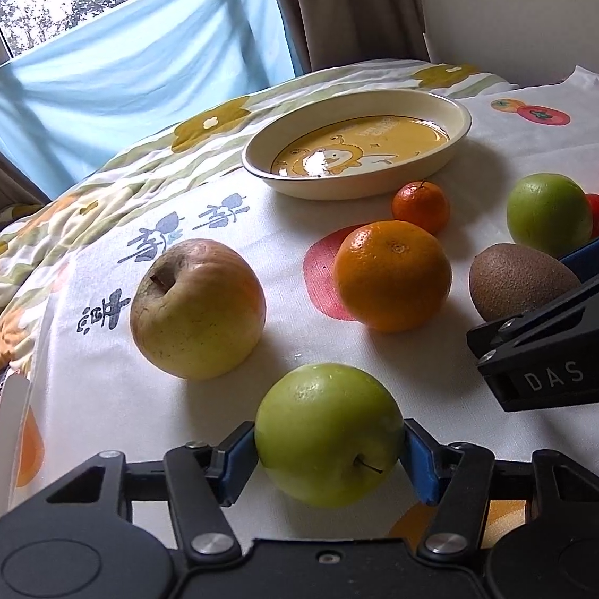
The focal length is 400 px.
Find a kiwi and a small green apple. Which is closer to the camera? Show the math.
Kiwi: at (511, 280), depth ≈ 16.7 cm
Small green apple: at (328, 423), depth ≈ 12.2 cm
Depths: 12.2 < 16.7
Answer: small green apple
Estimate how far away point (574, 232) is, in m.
0.184
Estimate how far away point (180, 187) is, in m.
0.845
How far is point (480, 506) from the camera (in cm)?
7.2
